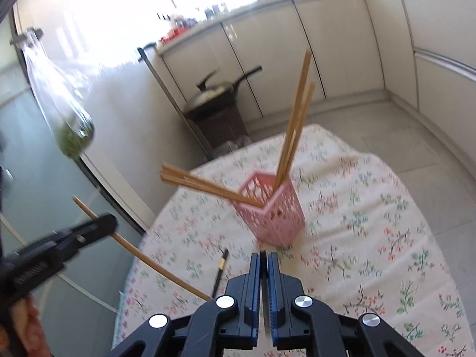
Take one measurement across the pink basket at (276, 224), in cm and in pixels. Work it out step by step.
Actual size ≈ 12.3 cm
Edges: (250, 177), (294, 238)
Apparent size = √((294 - 250)² + (238 - 177)²) = 75 px
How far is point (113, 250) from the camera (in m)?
0.47
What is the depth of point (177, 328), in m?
0.07
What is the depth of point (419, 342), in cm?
16.7
